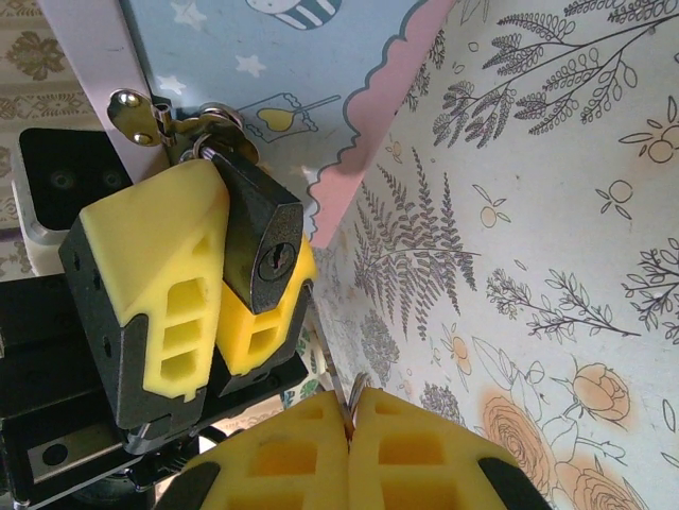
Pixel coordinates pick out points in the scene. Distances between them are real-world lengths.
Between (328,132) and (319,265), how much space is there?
0.31 metres

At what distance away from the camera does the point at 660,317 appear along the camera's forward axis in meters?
0.10

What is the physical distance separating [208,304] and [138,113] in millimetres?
52

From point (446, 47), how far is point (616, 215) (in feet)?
0.29

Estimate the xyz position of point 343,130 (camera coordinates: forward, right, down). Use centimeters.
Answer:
(10.7, 0.0, -3.2)

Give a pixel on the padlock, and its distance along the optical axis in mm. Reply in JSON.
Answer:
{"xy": [261, 240], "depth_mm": 95}

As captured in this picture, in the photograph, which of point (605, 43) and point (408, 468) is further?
point (605, 43)

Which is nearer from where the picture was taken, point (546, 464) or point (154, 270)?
point (154, 270)

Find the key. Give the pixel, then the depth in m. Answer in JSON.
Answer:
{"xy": [351, 403], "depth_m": 0.082}

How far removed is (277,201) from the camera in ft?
0.30

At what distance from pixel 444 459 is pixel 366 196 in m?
0.20

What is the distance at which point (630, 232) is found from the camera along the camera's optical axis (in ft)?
0.33

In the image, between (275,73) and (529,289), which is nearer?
(275,73)

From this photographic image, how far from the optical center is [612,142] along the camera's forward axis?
0.10 m

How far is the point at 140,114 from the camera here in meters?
0.10

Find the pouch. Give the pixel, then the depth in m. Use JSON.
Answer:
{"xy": [318, 85], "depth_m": 0.096}

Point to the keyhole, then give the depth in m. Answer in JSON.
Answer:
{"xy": [277, 258], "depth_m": 0.101}

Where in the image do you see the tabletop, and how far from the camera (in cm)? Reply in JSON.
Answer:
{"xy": [530, 266], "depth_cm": 13.4}

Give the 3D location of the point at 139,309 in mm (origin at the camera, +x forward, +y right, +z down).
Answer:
(94, -46, 13)

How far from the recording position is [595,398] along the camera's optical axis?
11.9 cm

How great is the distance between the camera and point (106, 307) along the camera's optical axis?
9.9 cm

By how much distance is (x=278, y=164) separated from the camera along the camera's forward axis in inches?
4.71
